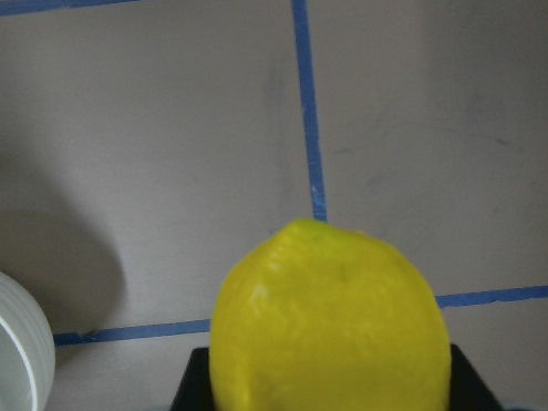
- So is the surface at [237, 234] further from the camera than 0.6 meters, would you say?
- No
